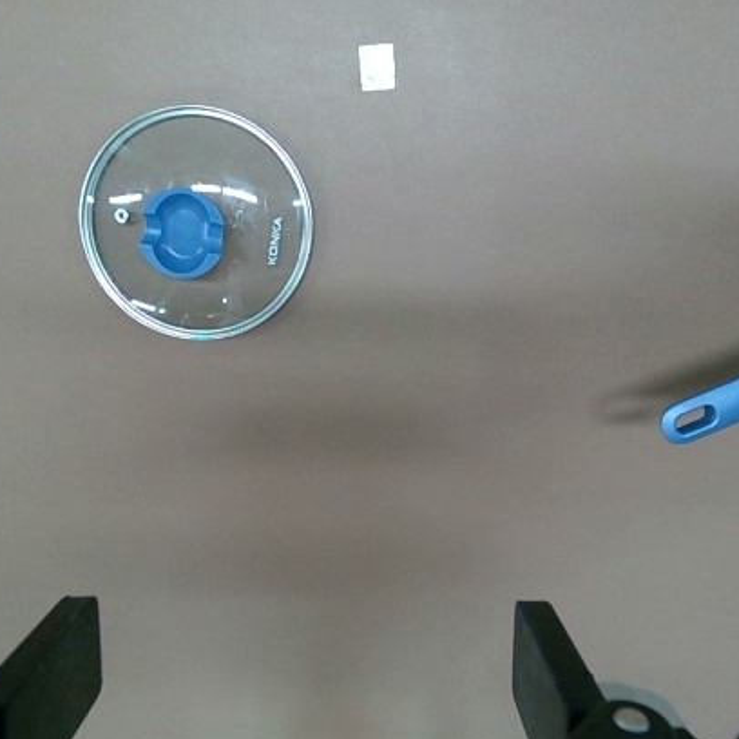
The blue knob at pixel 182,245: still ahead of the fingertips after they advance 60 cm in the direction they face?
no
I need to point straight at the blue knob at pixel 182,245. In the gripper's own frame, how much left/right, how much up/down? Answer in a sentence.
Move the gripper 10.9 cm to the left and 10.5 cm up.
